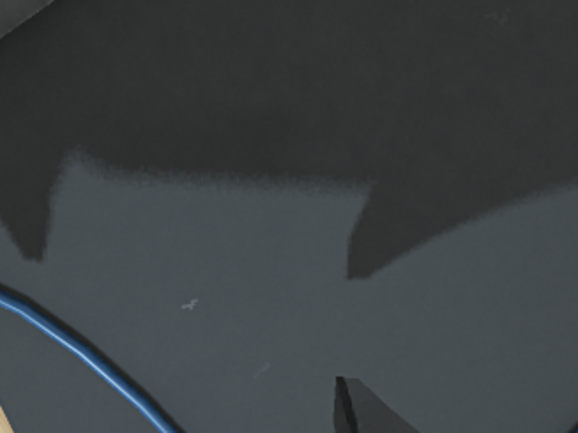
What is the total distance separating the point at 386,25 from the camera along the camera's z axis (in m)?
0.146

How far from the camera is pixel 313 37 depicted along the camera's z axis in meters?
0.147

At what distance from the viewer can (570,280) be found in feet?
0.557

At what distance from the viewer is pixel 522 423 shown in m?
0.185

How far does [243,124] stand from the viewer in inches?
6.04

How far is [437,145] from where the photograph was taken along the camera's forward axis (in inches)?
6.16

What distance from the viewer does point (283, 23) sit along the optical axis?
14.5 cm
